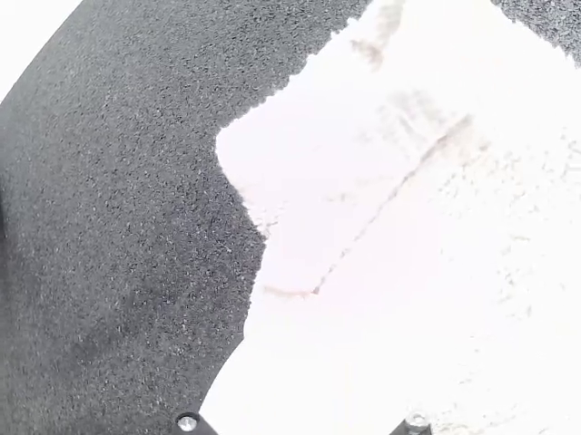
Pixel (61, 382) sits 213 mm from the camera.
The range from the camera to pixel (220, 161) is 186 mm.
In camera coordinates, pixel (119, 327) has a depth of 197 mm.
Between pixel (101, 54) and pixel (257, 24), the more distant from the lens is pixel (101, 54).
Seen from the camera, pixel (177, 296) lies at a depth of 184 mm.
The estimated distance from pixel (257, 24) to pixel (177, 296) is 115 mm.
